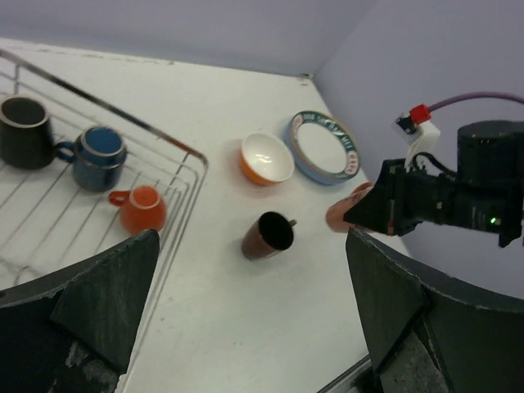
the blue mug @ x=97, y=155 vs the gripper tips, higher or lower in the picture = higher
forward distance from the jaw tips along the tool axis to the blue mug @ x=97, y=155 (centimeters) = 22
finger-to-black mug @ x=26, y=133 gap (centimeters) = 36
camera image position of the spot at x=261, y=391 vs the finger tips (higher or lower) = lower
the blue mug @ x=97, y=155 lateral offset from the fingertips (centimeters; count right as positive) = -20
